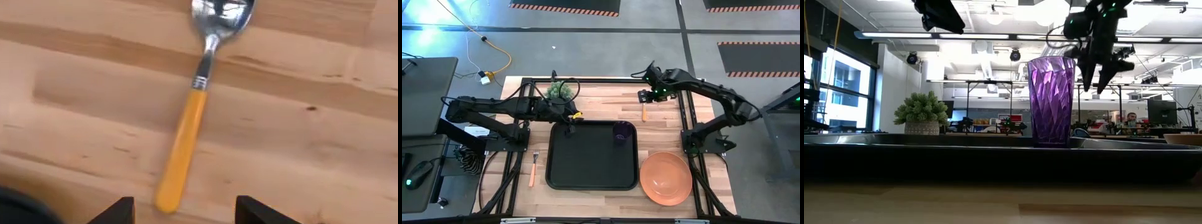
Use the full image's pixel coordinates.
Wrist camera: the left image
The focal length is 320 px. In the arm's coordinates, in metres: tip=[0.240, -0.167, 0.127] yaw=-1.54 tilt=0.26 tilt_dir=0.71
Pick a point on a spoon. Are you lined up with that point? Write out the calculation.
Spoon: pixel (204, 84)
Spot straight below the gripper: (203, 150)
Gap right in the picture: about 0.001 m
Gap up in the picture: about 0.049 m
Picture right, in the arm's axes = (cos(yaw), sin(yaw)) = (cos(-1.54), sin(-1.54)) = (0.031, -1.000)
Picture up, in the arm's axes = (-sin(yaw), cos(yaw)) = (1.000, 0.031)
Move = gap right * picture right + gap up * picture up = 0.001 * (0.031, -1.000) + 0.049 * (1.000, 0.031) = (0.049, 0.001) m
Goal = tip + move = (0.240, -0.167) + (0.049, 0.001) = (0.289, -0.166) m
Distance to move = sqrt(0.049^2 + 0.001^2) = 0.049 m
Lined up (within 0.02 m)? 0.049 >= 0.02, so no
